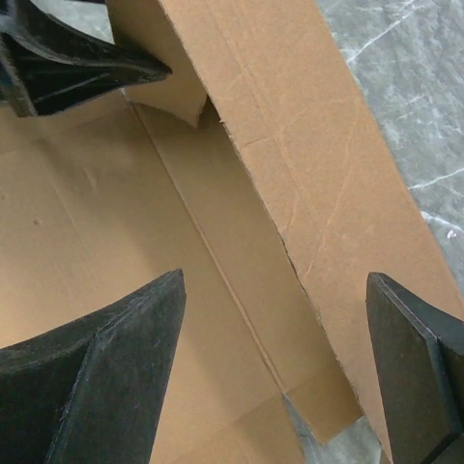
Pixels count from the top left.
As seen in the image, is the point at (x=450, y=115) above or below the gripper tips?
above
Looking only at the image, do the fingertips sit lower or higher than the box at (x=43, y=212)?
lower
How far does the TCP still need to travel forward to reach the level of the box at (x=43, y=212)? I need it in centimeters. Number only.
12.3
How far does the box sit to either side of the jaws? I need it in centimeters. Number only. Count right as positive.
-17.5
